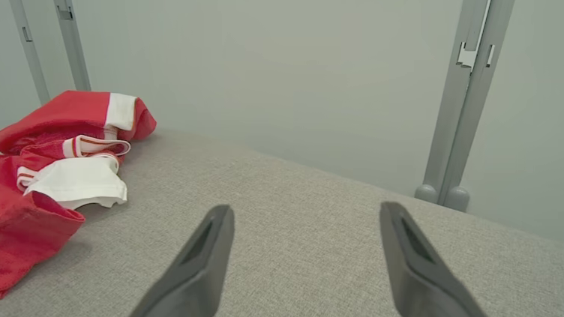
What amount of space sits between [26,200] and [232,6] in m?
0.598

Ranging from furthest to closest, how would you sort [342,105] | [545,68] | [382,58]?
1. [342,105]
2. [382,58]
3. [545,68]

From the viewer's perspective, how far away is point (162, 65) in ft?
2.983

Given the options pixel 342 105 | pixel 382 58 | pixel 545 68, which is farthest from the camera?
pixel 342 105

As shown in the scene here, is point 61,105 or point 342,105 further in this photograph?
point 342,105

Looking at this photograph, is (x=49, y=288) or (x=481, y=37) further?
(x=481, y=37)

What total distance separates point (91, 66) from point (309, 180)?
86.3 centimetres

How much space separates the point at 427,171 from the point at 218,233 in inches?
25.65

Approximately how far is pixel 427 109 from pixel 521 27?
0.177m

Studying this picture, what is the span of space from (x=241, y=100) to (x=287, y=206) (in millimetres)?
496

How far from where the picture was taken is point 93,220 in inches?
13.84

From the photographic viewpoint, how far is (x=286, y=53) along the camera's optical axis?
2.406ft

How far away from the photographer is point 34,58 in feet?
3.123

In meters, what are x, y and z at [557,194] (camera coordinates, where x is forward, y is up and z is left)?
(0.585, -0.059, -0.454)

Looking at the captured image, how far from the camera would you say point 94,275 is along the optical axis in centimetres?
28.7

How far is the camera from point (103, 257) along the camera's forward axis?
0.306m

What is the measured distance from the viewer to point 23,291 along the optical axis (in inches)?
10.86

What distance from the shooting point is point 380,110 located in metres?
0.681

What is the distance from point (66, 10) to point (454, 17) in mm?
926

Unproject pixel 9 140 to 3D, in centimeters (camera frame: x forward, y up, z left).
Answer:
(43.3, 2.1, 31.4)

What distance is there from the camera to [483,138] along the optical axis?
61.9 centimetres

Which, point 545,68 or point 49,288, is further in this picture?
point 545,68

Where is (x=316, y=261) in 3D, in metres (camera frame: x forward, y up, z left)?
(0.296, -0.085, -0.029)
